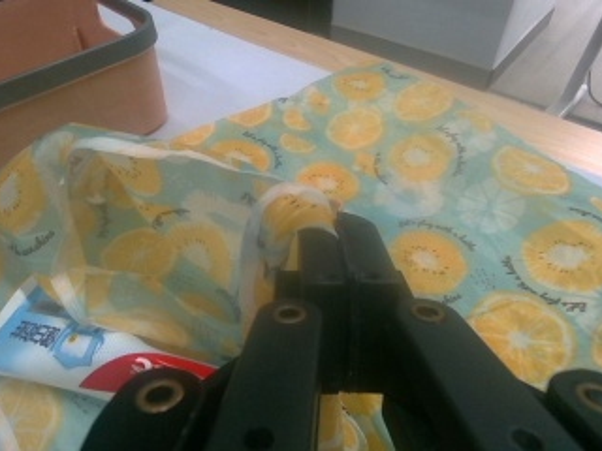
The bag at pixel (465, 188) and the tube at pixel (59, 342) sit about 259 mm from each other.
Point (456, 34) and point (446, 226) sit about 1580 mm from each other.
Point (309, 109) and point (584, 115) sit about 1478 mm from each other.
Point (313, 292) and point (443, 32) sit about 1784 mm from each other.
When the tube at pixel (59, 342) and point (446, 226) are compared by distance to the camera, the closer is the tube at pixel (59, 342).
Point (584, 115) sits 1426 mm from the camera.
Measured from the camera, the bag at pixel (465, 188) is 277 mm away.
